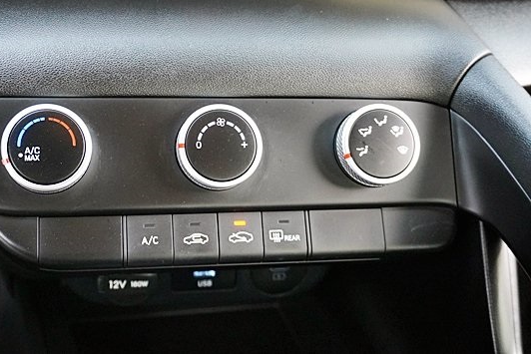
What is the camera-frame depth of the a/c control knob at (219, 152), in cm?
37.7
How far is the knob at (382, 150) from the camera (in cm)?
39.1
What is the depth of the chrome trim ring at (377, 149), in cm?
39.1
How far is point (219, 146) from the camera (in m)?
0.369
